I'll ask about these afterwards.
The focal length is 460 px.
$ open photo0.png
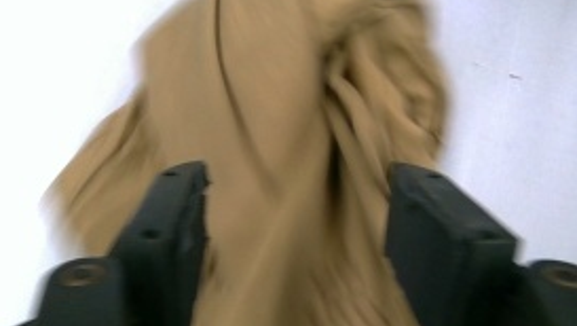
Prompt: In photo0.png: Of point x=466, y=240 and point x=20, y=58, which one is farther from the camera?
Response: point x=20, y=58

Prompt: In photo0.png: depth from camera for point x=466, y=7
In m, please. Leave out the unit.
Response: 0.241

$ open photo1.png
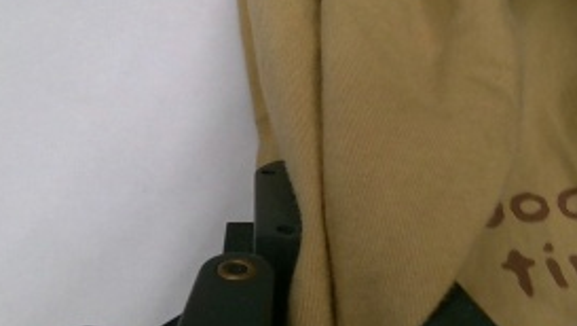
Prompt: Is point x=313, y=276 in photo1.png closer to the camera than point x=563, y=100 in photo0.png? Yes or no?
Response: yes

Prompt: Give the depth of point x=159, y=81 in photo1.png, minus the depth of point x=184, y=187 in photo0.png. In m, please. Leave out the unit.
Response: 0.061

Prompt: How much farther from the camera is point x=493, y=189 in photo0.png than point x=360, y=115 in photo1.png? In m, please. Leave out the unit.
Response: 0.127

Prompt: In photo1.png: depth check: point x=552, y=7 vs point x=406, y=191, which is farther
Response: point x=552, y=7

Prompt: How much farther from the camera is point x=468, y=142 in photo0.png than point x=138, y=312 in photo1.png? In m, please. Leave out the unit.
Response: 0.105

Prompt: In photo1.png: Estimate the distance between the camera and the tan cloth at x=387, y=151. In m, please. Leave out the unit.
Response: 0.087

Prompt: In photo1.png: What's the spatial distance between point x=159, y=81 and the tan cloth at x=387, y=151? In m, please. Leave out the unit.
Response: 0.095

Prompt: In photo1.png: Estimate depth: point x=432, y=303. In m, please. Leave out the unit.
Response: 0.069

